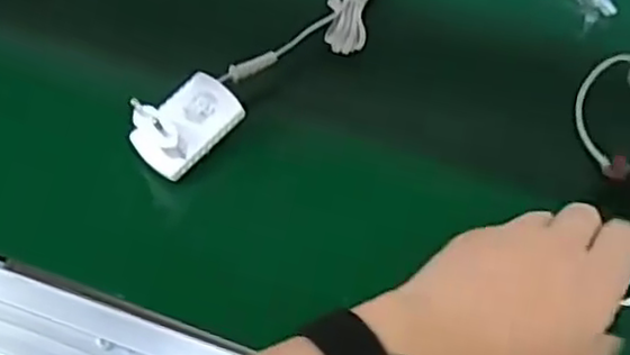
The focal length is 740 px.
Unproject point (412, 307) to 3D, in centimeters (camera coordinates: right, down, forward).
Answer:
(3.8, 5.0, 29.0)

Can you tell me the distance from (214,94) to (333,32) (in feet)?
0.31

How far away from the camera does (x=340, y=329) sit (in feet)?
0.94

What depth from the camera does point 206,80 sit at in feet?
1.40

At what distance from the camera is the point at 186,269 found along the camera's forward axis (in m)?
0.49

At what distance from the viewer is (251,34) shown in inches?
26.15

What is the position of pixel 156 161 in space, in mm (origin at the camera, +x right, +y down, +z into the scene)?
(-88, -9, 408)

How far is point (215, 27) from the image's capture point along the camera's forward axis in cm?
64.3

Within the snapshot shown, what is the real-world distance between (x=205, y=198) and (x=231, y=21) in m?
0.23

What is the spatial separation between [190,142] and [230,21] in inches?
10.49

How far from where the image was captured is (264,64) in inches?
17.78

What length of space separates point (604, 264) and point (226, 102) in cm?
21.5

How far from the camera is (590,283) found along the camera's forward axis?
0.31m

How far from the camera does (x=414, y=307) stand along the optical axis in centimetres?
29.0

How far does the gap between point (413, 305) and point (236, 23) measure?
0.42 metres

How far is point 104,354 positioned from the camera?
14.66 inches

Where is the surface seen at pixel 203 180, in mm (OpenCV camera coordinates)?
(-72, 2, 475)
